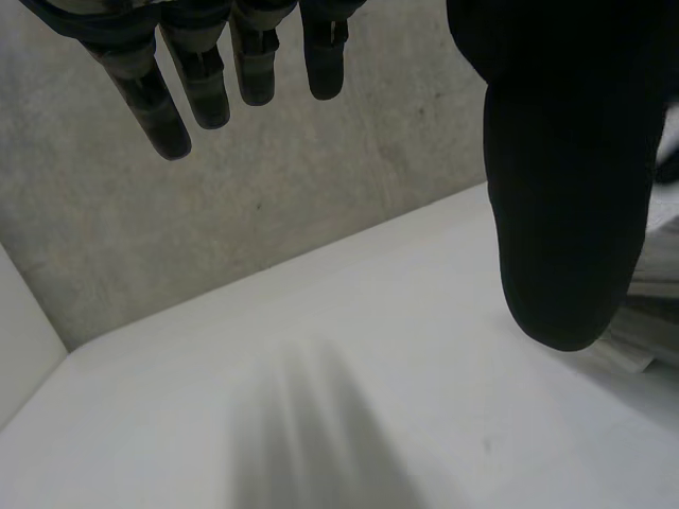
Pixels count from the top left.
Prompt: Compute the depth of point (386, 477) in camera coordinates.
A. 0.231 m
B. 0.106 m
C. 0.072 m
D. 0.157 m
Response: A. 0.231 m

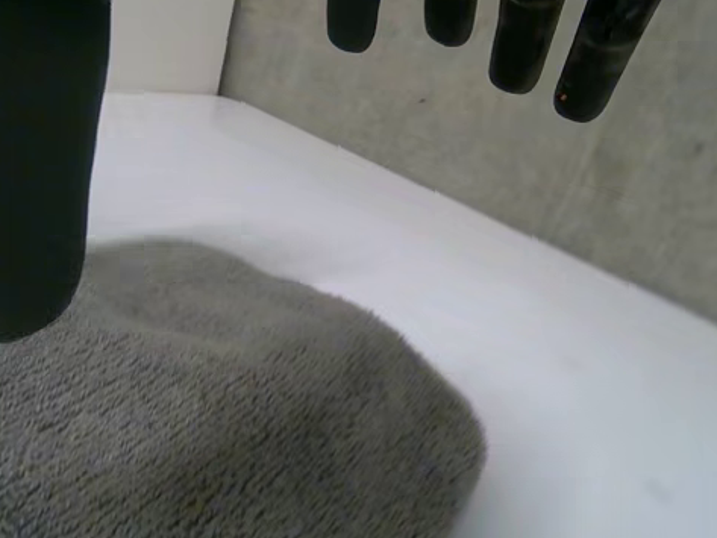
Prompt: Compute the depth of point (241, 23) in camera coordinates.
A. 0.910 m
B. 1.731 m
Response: A. 0.910 m

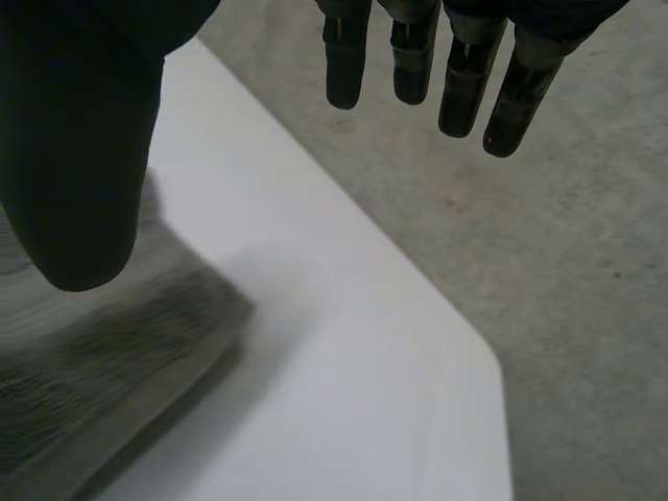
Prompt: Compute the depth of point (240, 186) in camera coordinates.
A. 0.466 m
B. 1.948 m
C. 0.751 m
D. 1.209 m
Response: A. 0.466 m

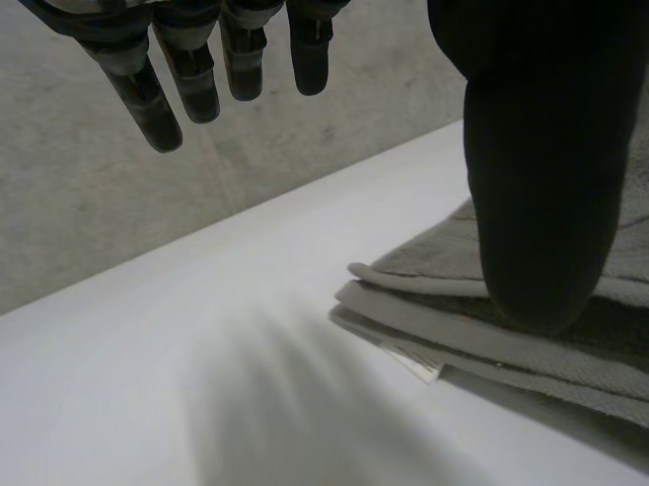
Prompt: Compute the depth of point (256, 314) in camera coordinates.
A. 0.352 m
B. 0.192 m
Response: A. 0.352 m

